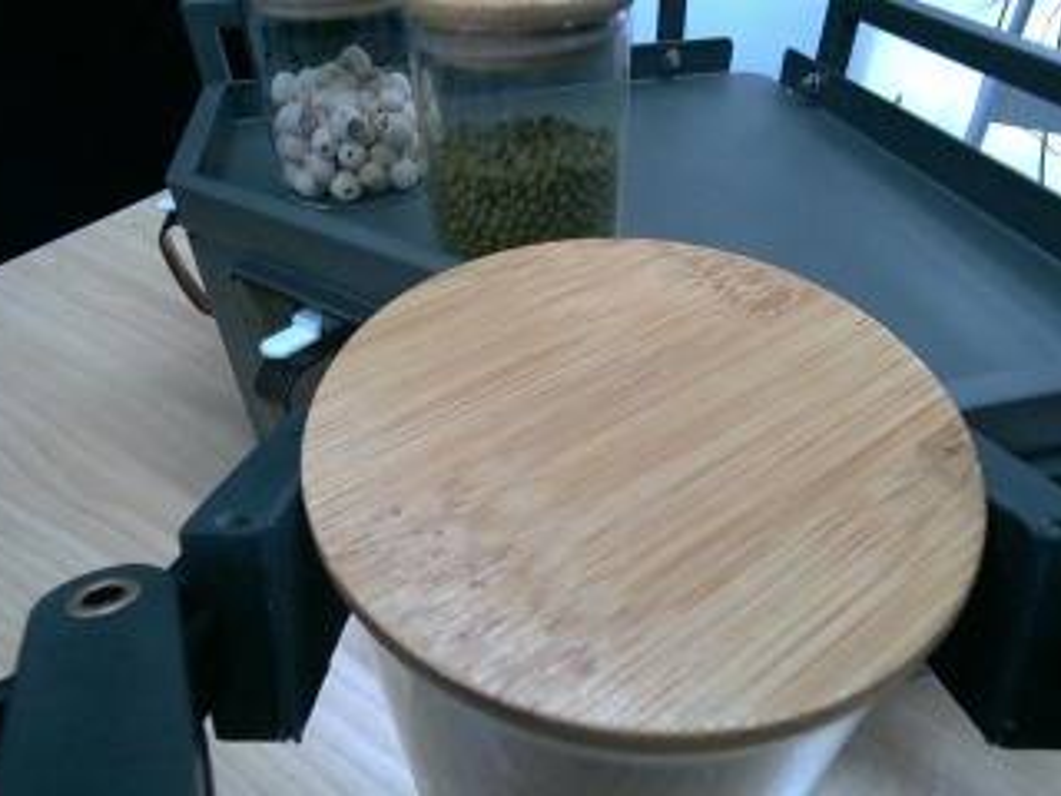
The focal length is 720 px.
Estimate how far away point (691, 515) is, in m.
0.068
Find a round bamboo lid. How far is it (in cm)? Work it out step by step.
Location: (641, 482)
Opposite edges: (310, 517), (986, 517)
Size in the image = 986 - 310 = 676 px
True size ~ 6.4 cm
Depth = focal length * true size / size in the image = 720 * 6.4 / 676 = 6.8 cm
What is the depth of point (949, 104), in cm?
221.9
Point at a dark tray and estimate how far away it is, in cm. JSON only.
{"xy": [840, 200], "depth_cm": 28.1}
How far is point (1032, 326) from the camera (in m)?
0.215
